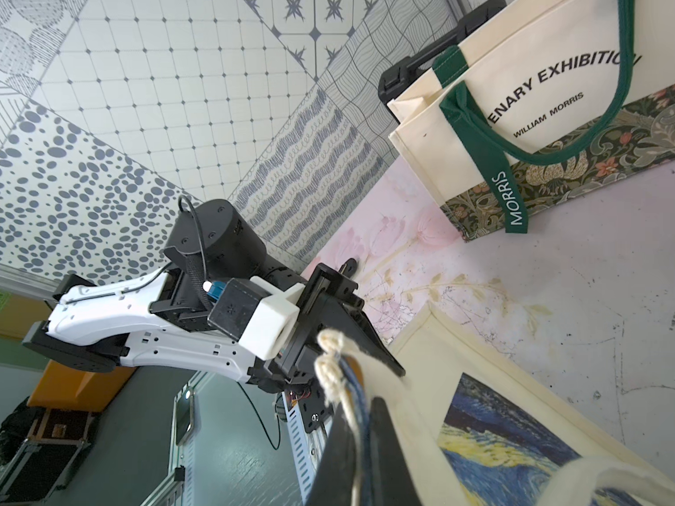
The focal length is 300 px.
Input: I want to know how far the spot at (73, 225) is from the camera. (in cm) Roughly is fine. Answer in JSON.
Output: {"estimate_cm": 64}
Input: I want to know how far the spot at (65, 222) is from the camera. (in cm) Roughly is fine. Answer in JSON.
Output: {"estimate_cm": 63}
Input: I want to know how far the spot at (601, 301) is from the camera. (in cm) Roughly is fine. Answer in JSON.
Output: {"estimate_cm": 35}
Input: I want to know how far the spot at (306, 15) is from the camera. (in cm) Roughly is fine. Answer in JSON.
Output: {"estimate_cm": 57}
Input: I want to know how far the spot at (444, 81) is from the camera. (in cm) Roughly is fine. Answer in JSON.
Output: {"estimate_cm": 39}
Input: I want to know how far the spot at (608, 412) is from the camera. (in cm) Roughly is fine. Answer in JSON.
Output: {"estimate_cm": 31}
